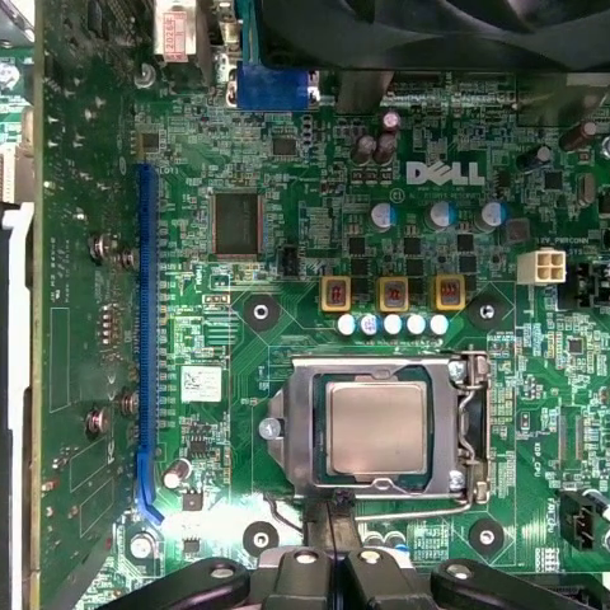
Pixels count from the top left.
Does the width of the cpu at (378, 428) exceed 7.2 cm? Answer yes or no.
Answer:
no
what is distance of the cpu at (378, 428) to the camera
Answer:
About 16 cm from the camera.
